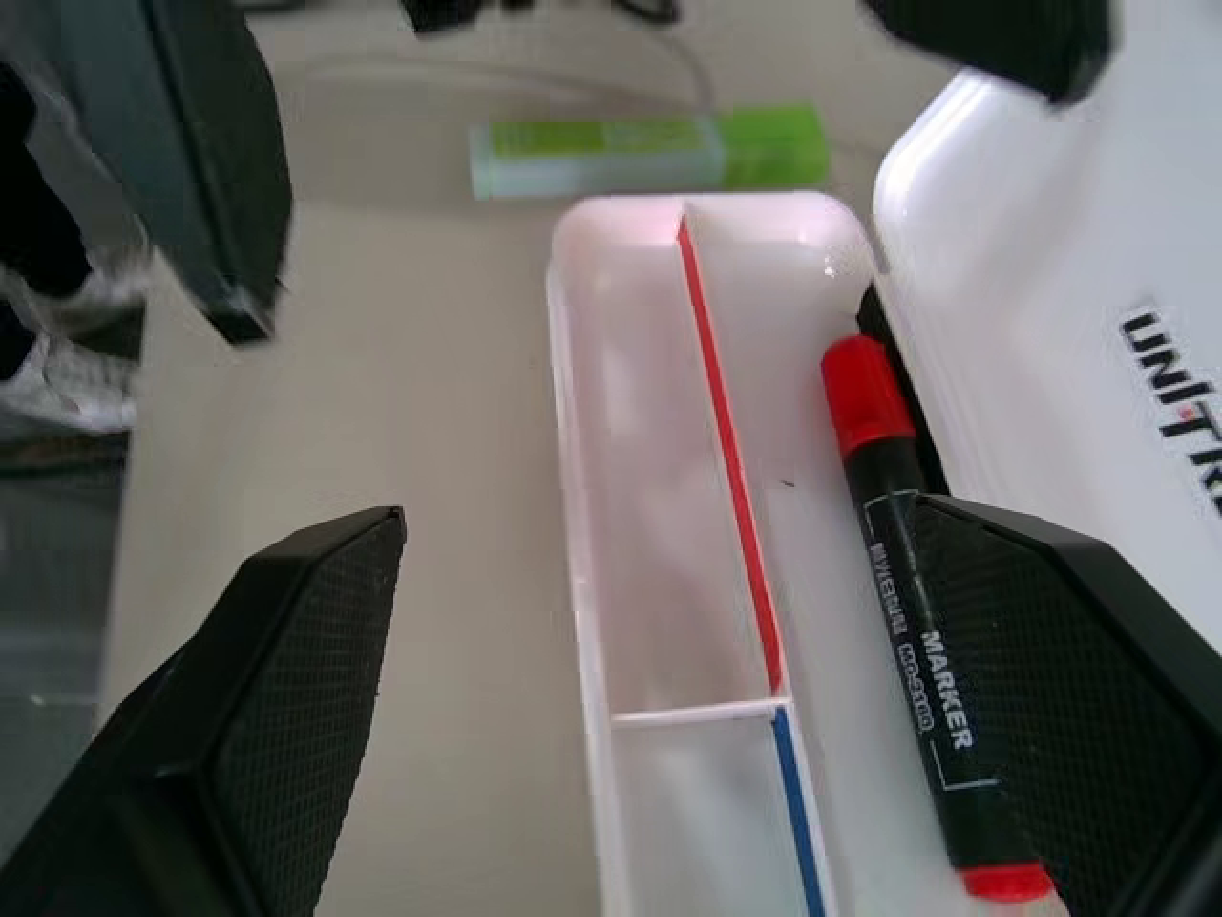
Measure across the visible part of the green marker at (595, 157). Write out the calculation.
Real size: about 11.3 cm
Opposite edges: (469, 165), (828, 144)
Size in pixels = sqrt((828 - 469)^2 + (165 - 144)^2) = 360 px
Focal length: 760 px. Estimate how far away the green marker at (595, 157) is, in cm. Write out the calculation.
Depth = focal length * real size / size in pixels = 760 * 11.3 / 360 = 23.9 cm
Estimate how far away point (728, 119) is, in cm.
24.0
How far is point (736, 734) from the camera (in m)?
0.164
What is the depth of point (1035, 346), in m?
0.159
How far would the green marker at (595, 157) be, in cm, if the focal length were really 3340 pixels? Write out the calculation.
Depth = focal length * real size / size in pixels = 3340 * 11.3 / 360 = 104.8 cm
